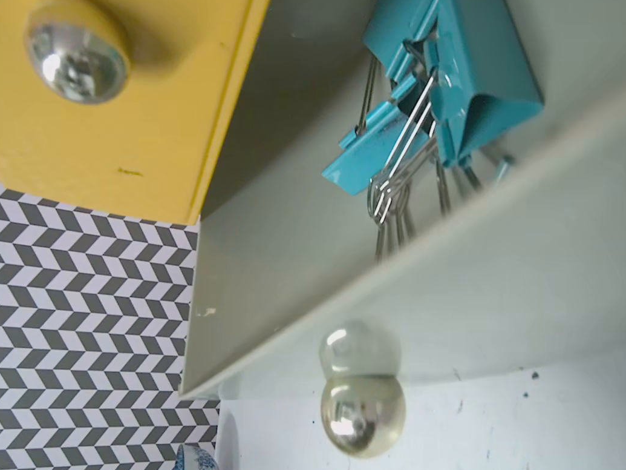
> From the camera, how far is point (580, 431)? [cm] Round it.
10 centimeters
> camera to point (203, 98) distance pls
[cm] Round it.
11 centimeters
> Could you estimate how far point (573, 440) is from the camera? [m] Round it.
0.11 meters
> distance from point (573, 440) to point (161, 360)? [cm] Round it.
61 centimeters
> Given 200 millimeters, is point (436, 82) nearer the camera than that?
Yep
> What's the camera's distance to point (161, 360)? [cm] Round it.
62 centimeters
